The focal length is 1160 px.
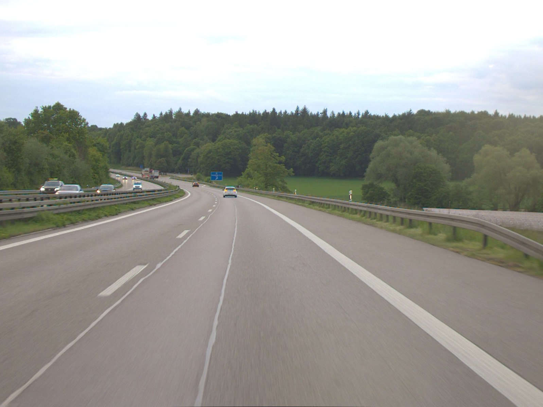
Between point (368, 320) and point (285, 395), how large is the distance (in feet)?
15.3

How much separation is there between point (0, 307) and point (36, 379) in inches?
210

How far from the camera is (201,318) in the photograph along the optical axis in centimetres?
1336

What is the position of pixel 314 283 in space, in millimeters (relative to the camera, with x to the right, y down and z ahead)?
(659, 1227, 17975)

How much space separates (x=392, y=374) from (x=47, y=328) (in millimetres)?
4396

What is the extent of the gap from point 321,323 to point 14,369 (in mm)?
4227

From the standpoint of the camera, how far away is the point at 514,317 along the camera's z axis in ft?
44.3

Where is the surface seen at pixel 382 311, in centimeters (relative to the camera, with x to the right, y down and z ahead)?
(134, 129, 1402)

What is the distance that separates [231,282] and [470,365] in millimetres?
8513

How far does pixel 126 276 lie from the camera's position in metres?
18.7

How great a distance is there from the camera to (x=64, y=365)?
9.66 metres

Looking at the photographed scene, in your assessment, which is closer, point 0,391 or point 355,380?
point 0,391

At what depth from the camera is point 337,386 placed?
8.77m

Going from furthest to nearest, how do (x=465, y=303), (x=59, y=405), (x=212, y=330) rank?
(x=465, y=303) → (x=212, y=330) → (x=59, y=405)

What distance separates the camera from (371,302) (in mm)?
15122

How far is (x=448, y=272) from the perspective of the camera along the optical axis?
66.5ft

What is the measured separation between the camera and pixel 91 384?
350 inches

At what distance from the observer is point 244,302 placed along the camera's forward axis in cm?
1490

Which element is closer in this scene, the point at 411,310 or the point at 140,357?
the point at 140,357

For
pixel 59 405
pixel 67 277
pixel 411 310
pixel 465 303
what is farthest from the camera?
pixel 67 277

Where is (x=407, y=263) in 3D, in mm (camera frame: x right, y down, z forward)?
(2622, 1147, 22381)

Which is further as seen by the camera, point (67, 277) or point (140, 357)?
point (67, 277)

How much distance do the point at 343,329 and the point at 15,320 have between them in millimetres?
3631
